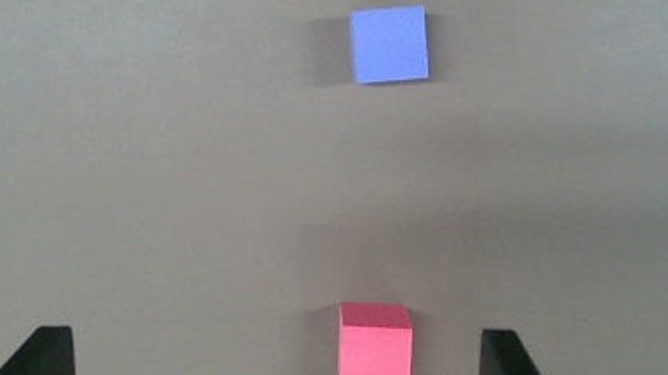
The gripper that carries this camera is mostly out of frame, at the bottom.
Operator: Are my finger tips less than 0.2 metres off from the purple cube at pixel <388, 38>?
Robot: No.
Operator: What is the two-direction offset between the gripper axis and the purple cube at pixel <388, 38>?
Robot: 0.067 metres to the right, 0.085 metres up.
